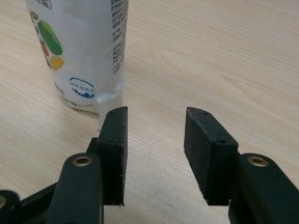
Input: Roughly how far is the surface at (250, 101) from the pouch seen at (79, 44) in the actual scene? Use millimetres.
Output: Around 171mm
Input: Less than 60mm from the camera: is that where the surface at (114, 43) is?
Output: No
Input: What's the camera depth reading for the pouch seen at (79, 44)? Use millimetres.
Output: Around 109mm
Input: How much further from the camera does the surface at (211, 49) appear to be than the surface at (162, 112)? Use millimetres.
Output: Around 70mm
Input: Based on this photo, what's the distance between the surface at (0, 153) and the surface at (130, 113)? Use millimetres.
Output: Around 96mm
Input: How far into the scene is the surface at (116, 70), counting from the camera? Use millimetres.
Output: Around 135mm
Input: What's the camera depth reading for the surface at (0, 153)? Use millimetres.
Output: Around 143mm
